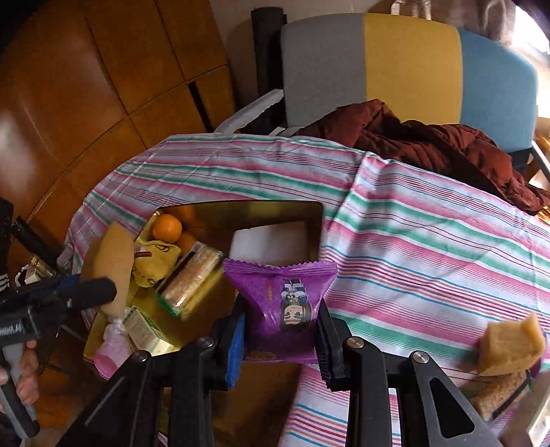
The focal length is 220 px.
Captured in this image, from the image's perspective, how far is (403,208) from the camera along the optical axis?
278 mm

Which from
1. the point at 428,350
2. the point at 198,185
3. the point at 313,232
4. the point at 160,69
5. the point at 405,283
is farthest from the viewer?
the point at 160,69

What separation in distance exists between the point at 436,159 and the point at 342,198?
0.271 meters

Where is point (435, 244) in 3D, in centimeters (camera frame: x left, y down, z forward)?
(-20.7, 2.2, 23.1)

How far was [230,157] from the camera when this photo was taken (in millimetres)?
482

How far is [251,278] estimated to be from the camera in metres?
0.108

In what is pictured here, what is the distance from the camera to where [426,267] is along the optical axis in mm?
215

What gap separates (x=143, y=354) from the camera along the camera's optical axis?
0.063 metres

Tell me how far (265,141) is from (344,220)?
298 millimetres

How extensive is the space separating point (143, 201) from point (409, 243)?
1.779ft

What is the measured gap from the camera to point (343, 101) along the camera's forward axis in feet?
2.548

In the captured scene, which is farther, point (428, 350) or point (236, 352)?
point (428, 350)

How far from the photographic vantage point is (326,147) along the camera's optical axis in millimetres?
425

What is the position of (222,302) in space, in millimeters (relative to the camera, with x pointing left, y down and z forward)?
(63, 93, 248)

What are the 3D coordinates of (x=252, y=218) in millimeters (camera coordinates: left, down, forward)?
(29, -7, 296)

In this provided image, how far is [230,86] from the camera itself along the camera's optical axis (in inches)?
47.47

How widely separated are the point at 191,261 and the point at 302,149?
29.9 cm

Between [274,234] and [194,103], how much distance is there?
1.118 m

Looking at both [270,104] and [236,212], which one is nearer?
[236,212]

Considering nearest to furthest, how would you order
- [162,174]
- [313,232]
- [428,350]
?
[428,350] < [313,232] < [162,174]

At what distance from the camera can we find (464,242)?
22.0 centimetres

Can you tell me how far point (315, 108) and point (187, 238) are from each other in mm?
809
